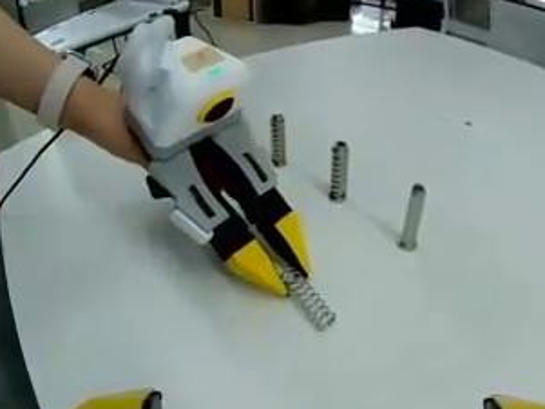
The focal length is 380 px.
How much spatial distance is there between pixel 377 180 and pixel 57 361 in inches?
13.20

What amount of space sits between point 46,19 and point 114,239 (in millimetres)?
6381

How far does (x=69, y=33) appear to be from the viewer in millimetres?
574

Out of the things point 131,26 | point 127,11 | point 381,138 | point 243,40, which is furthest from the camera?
point 243,40

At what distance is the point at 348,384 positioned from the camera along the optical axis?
21.1 centimetres

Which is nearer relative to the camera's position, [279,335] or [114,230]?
[279,335]

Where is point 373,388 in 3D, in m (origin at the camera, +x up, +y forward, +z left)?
(-0.111, 0.207, -0.060)

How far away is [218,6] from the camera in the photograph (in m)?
4.89

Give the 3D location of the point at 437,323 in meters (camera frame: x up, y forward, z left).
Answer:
(-0.082, 0.240, -0.114)

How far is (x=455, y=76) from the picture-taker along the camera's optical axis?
0.67 metres

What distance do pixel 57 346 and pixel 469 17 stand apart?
1.53 m

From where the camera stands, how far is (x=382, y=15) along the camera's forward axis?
4.42 metres

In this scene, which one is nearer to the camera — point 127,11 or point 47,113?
point 47,113

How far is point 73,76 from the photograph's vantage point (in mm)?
257

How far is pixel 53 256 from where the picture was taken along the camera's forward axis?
32.1 centimetres

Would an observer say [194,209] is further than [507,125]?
No

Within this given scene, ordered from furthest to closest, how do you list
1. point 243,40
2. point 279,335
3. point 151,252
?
point 243,40 > point 151,252 > point 279,335

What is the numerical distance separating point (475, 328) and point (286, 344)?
133 millimetres

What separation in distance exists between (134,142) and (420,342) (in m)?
0.24

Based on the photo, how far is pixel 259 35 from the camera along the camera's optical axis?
13.480ft

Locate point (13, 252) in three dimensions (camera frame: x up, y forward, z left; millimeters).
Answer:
(-43, 328, 268)

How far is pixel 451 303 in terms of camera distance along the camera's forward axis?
25.3cm

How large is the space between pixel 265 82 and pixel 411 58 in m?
0.35
